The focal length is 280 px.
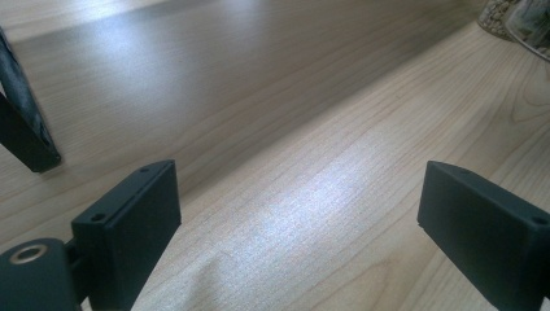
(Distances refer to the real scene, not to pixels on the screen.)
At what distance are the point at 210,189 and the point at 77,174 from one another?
74 millimetres

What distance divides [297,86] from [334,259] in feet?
0.406

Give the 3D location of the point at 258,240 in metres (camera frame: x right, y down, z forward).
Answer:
(-0.008, 0.039, 0.131)

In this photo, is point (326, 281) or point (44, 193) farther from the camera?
point (44, 193)

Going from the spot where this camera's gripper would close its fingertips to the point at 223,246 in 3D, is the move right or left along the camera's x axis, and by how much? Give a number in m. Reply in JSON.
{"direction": "left", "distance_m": 0.033}

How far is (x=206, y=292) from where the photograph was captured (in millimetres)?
116

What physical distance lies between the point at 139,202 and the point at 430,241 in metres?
0.126

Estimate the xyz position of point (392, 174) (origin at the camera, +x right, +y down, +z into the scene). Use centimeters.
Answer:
(6.5, 1.0, 15.6)

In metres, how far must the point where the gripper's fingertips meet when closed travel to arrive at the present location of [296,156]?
0.049

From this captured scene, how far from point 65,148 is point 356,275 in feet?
0.562

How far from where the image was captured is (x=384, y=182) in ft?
0.501

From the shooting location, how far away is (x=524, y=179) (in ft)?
0.509

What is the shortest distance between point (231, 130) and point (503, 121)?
0.178 meters

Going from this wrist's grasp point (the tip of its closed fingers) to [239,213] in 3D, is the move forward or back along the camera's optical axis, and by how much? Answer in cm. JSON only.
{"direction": "forward", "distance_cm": 2.6}

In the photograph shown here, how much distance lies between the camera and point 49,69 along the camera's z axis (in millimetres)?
209

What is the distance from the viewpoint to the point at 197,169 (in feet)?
0.510

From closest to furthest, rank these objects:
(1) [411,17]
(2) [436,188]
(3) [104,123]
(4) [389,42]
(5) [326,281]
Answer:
(2) [436,188]
(5) [326,281]
(3) [104,123]
(4) [389,42]
(1) [411,17]

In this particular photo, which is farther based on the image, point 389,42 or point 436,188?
point 389,42

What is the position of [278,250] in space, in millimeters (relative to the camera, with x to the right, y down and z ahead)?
(1, 43, 128)

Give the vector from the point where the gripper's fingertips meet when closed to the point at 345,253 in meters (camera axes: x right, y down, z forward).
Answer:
(0.023, 0.037, 0.014)

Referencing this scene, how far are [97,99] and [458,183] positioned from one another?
0.685 feet

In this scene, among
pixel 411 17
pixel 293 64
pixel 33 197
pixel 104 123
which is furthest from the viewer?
pixel 411 17

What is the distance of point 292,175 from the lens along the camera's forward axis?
0.506ft

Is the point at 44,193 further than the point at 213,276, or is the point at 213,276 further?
the point at 44,193

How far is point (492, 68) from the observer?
0.223 meters

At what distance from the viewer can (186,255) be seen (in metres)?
0.126

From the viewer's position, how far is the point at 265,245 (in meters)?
0.129
